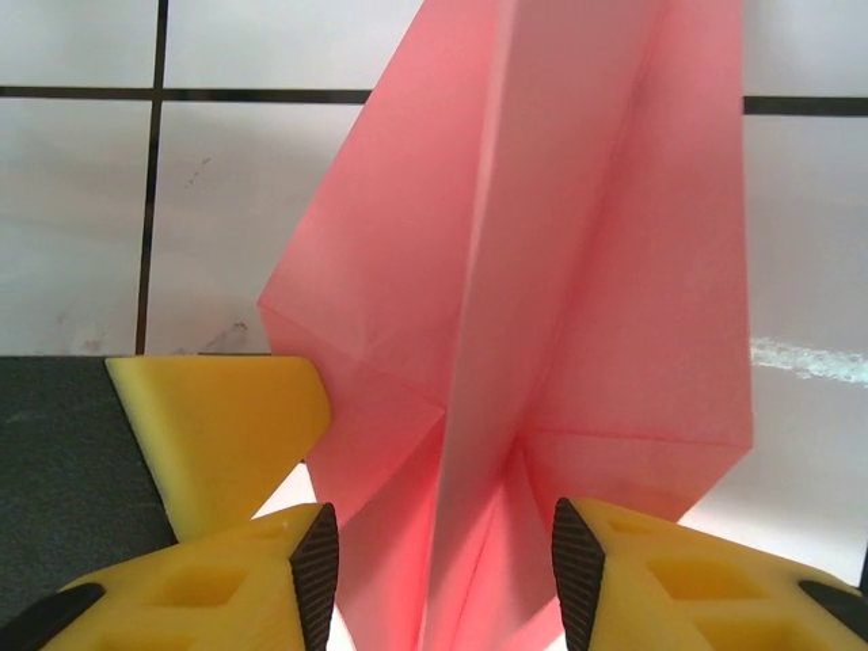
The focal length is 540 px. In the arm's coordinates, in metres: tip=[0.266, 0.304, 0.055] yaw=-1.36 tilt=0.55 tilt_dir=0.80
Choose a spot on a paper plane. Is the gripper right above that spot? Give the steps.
Paper plane: pixel (543, 271)
Going straight down, the gripper lands at: (493, 472)
Error right in the picture ≈ 0.013 m
Error up in the picture ≈ 0.047 m
Picture right, in the arm's axes = (cos(yaw), sin(yaw)) = (cos(-1.36), sin(-1.36)) = (0.209, -0.978)
Picture up, in the arm's axes = (-sin(yaw), cos(yaw)) = (0.978, 0.209)
Move = error right × picture right + error up × picture up = 0.013 × (0.209, -0.978) + 0.047 × (0.978, 0.209) = (0.049, -0.003) m
Target = tip + move = (0.266, 0.304) + (0.049, -0.003) = (0.315, 0.301) m
Distance to move = √(0.049² + (-0.003)²) = 0.049 m
Lined up (within 0.02 m)? 0.049 ≥ 0.02, so no
